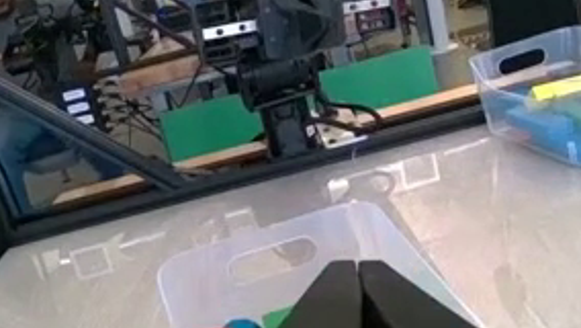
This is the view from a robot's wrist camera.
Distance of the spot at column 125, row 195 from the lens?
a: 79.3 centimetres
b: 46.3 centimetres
a: 79.3 centimetres
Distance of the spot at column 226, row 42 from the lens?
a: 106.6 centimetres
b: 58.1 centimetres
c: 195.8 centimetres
b: 58.1 centimetres
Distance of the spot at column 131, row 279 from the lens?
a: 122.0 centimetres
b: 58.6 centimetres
b: 58.6 centimetres
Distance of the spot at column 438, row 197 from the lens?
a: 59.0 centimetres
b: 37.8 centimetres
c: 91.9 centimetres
a: 59.0 centimetres
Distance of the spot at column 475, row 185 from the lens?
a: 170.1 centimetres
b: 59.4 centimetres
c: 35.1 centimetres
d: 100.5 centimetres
b: 59.4 centimetres
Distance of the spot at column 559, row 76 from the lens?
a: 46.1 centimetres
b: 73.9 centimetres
b: 73.9 centimetres
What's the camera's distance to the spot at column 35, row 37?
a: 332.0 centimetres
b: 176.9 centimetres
b: 176.9 centimetres
